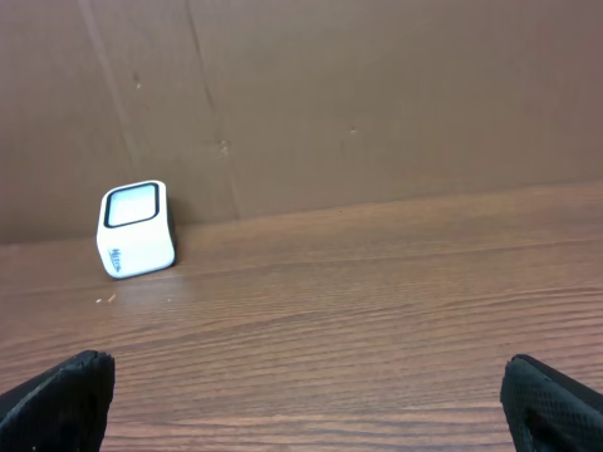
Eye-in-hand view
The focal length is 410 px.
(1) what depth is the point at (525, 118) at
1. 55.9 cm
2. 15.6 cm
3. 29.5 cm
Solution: 1.
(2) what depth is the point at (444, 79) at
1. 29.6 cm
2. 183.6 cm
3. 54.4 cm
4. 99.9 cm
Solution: 3.
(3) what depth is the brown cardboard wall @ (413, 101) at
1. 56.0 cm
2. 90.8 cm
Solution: 1.
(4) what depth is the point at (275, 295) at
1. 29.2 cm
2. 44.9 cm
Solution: 2.
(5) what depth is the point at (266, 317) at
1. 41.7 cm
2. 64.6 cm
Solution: 1.
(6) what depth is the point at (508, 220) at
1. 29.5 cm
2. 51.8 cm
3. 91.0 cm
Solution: 2.
